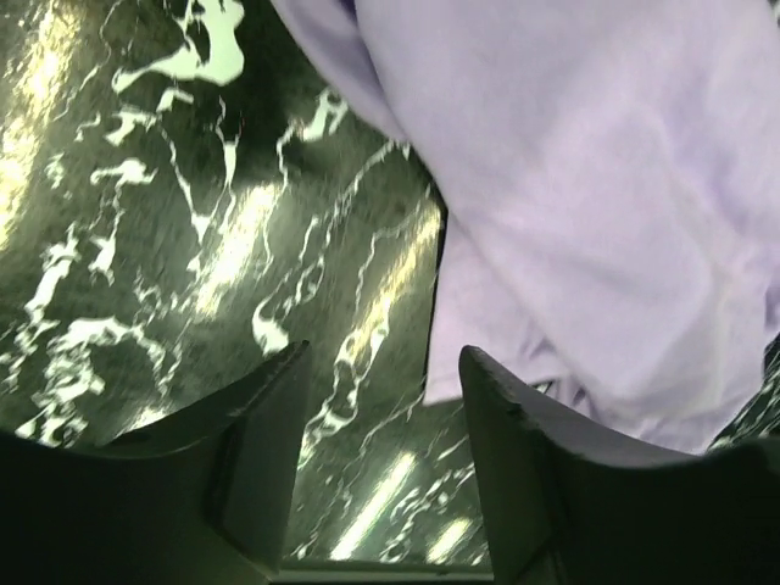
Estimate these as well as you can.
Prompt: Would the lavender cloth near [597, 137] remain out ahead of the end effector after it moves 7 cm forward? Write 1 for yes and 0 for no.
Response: 1

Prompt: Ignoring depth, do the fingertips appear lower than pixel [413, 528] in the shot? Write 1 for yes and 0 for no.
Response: 0

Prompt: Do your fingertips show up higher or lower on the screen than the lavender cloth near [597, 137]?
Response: lower

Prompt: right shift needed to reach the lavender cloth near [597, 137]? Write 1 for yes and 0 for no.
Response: 1

